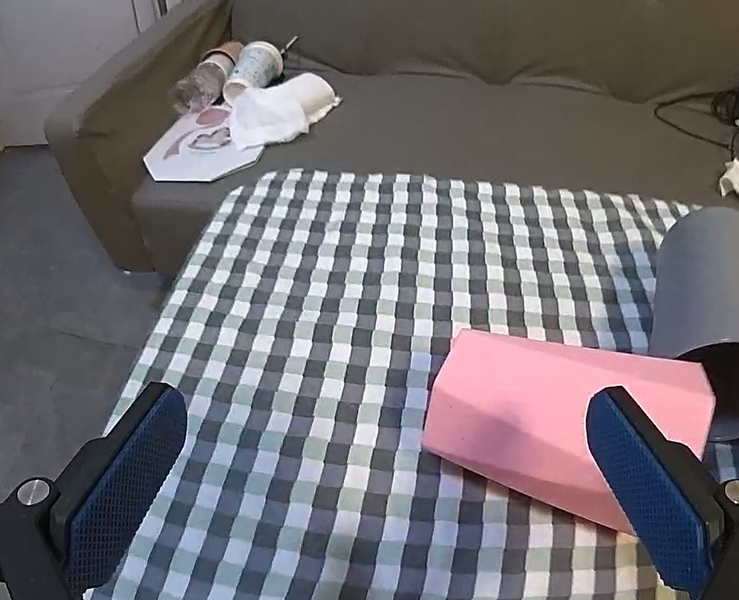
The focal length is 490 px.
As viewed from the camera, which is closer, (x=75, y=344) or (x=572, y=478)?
(x=572, y=478)

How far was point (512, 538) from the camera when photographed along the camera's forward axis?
0.541 ft

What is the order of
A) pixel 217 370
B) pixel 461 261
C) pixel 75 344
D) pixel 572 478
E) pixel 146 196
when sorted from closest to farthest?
pixel 572 478 → pixel 217 370 → pixel 461 261 → pixel 146 196 → pixel 75 344

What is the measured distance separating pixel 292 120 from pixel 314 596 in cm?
70.0

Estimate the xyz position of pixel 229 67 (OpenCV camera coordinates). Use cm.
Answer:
(-27.3, -44.1, 83.6)

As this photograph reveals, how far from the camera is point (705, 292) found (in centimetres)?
16.7

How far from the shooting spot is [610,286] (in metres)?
0.250

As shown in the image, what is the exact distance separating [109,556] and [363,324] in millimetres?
176

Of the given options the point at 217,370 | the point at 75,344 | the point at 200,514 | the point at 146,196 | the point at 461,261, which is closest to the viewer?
the point at 200,514

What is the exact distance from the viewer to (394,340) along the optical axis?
23.1 centimetres

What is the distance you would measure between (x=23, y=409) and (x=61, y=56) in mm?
1051

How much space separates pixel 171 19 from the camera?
31.33 inches

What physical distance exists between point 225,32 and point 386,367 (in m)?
0.967

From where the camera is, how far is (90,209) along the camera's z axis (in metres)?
0.703

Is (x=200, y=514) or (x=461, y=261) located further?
(x=461, y=261)

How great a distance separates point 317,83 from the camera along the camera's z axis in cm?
78.6

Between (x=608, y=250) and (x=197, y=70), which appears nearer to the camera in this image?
(x=608, y=250)

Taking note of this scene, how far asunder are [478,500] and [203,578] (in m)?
0.109

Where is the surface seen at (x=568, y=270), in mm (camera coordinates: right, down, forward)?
(112, -15, 259)

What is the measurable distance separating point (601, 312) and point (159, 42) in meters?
0.838

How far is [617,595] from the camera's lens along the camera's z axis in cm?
14.3

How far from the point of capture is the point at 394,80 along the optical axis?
0.883 meters

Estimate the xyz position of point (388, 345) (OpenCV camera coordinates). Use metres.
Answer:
(0.009, 0.021, 0.229)
